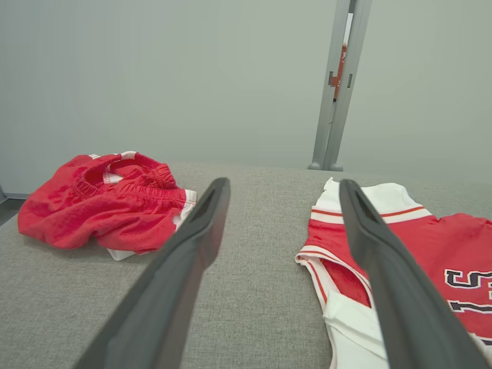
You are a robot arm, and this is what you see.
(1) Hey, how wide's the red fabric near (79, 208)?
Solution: 17.3 cm.
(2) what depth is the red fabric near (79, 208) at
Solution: 25.3 cm.
